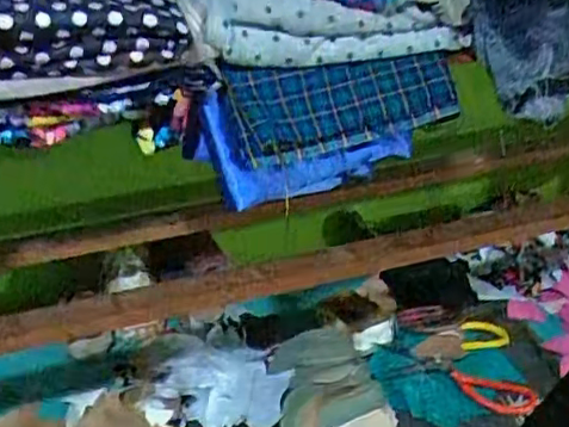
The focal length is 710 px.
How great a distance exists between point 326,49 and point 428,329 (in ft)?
1.716

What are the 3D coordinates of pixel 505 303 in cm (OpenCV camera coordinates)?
(33.0, 13.5, 105.4)

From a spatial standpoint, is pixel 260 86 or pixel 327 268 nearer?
pixel 260 86

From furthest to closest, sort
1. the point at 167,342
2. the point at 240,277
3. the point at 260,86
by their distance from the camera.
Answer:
the point at 167,342 > the point at 240,277 > the point at 260,86

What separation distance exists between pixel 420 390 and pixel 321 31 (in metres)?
0.507

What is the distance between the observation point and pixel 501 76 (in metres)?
0.627

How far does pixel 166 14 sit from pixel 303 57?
12.9 centimetres

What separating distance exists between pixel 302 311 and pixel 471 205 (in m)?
0.350

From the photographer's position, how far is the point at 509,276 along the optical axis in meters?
1.075

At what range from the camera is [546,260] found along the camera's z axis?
1068 millimetres

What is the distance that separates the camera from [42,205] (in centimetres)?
94.1

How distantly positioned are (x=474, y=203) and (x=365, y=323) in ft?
1.089

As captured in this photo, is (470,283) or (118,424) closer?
(118,424)

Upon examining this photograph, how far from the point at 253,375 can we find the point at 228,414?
0.207 feet

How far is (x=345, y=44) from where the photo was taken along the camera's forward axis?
612 millimetres

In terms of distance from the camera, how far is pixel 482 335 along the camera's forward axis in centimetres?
98.4

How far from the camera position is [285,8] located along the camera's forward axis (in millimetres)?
579

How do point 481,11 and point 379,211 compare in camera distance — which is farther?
point 379,211

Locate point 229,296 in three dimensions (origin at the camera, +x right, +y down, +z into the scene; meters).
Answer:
(-0.057, 0.087, 0.751)

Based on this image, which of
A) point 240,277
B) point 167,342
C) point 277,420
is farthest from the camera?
point 167,342

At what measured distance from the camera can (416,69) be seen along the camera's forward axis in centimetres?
63.8

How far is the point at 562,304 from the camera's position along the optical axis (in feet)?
3.445

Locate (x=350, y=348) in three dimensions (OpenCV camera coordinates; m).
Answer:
(0.088, 0.182, 0.954)
